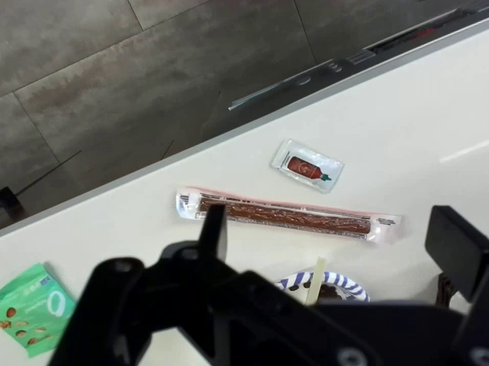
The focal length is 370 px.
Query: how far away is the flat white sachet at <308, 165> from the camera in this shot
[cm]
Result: 40.5 cm
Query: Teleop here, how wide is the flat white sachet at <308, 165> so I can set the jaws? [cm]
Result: 3.8 cm
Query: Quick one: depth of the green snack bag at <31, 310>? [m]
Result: 0.428 m
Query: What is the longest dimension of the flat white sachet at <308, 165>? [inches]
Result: 2.9 in
